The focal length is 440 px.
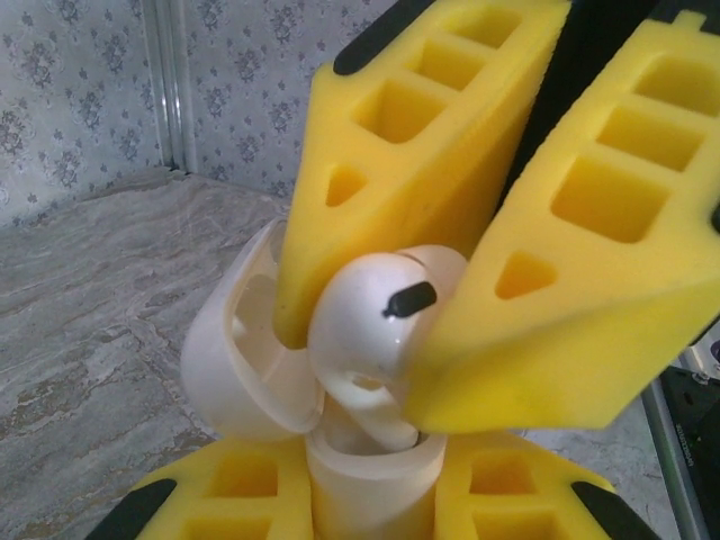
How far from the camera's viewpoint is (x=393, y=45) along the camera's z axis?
0.07 metres

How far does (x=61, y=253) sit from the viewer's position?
489mm

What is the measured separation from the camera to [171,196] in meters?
0.63

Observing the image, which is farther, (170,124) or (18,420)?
(170,124)

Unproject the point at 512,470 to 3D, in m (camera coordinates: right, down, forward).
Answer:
(0.023, 0.030, 0.066)

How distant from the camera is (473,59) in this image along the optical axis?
0.06 m

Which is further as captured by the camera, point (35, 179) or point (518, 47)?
point (35, 179)

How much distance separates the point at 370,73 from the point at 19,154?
2.000 feet

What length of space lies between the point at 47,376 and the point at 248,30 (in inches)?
19.38

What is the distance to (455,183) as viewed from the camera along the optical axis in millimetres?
62

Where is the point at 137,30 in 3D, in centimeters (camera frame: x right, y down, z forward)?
(-31.1, -33.8, 61.7)

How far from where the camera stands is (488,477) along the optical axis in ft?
0.22

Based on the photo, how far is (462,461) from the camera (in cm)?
6.5

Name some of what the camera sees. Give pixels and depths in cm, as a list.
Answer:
- earbud (366, 321): 4.5 cm
- open charging case (242, 371): 5.7 cm

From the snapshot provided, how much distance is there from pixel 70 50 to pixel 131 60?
0.10 meters

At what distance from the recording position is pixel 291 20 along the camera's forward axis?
575 millimetres

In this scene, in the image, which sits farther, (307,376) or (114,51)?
(114,51)

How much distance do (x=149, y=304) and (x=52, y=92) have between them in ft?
1.01
